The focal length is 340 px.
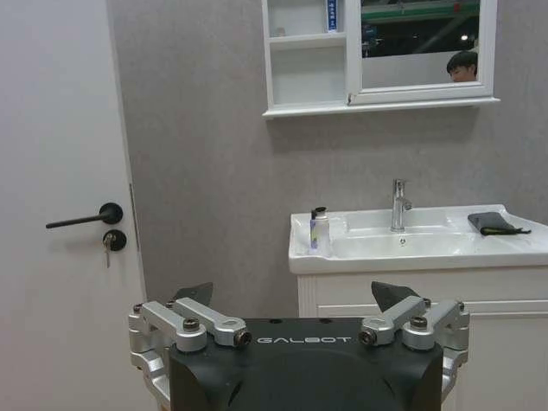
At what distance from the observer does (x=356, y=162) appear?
1.310 metres

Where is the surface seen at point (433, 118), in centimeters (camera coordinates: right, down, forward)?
(59.3, -32.1, 126.2)

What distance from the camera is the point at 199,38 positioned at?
1.279m

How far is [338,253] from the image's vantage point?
3.955ft

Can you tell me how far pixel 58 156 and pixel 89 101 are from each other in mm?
148

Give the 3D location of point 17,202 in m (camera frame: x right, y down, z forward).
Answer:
(-0.611, -0.006, 0.807)

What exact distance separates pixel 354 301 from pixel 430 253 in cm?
42.7

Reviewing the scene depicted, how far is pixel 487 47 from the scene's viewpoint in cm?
111.4

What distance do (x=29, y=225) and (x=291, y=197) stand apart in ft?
2.800

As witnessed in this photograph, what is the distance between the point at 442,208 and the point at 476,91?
1.409 feet

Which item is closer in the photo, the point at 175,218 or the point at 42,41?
the point at 42,41

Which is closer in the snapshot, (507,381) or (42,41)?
(42,41)

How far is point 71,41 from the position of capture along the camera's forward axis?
2.478 ft

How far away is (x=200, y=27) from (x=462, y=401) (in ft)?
4.952

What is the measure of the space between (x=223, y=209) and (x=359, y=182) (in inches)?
21.62

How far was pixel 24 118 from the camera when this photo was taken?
30.60 inches

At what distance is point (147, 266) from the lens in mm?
1464

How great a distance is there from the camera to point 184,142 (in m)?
1.353

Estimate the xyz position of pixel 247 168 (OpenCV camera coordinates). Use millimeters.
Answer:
(-103, -146, 1347)

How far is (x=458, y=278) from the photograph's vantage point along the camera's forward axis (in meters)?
0.884

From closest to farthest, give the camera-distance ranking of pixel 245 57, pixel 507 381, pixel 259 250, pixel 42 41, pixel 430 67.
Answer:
pixel 42 41 < pixel 507 381 < pixel 430 67 < pixel 245 57 < pixel 259 250

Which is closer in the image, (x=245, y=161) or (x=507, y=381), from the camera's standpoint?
(x=507, y=381)

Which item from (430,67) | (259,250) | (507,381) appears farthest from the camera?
(259,250)
